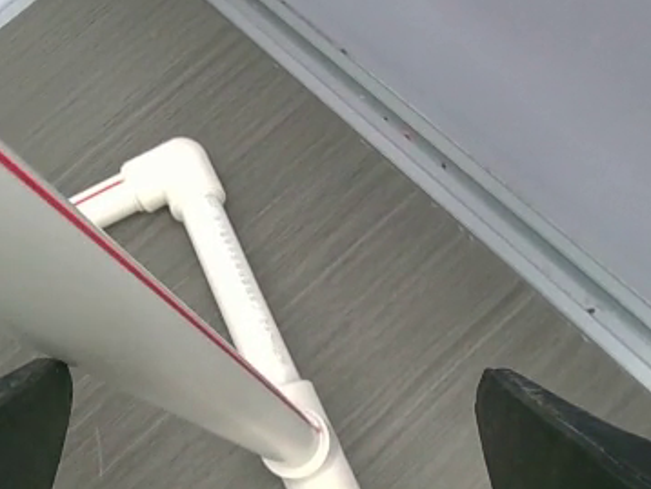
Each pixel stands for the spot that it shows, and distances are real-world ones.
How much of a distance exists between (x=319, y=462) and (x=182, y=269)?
0.157 meters

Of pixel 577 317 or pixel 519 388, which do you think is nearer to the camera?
pixel 519 388

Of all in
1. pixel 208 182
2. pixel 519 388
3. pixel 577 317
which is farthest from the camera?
pixel 208 182

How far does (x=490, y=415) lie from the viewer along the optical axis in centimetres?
14.3

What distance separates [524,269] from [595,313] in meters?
0.044

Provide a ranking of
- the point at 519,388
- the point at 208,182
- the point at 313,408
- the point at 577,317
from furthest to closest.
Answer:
the point at 208,182, the point at 577,317, the point at 313,408, the point at 519,388

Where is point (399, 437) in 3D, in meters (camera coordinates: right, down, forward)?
(0.038, 0.099, 0.362)

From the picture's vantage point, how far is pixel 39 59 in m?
0.506

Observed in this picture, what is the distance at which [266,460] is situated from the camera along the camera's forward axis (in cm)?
31.2

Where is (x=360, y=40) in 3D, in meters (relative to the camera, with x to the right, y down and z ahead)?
(0.023, -0.135, 0.488)

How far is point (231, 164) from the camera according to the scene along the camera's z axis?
0.446 metres

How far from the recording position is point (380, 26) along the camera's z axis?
455 millimetres

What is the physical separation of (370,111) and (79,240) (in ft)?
1.274

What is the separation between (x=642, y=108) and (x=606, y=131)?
31 millimetres

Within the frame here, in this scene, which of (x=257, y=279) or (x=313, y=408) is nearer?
(x=313, y=408)

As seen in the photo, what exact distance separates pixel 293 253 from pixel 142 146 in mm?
130

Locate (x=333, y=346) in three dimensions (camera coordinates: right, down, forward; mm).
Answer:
(4, 56, 387)

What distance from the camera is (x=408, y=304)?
15.43 inches

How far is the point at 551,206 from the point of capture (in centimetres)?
43.0

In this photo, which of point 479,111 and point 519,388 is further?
point 479,111

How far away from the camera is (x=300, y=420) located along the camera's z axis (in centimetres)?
27.6

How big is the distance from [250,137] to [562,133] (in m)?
0.185

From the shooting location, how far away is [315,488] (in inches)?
12.71
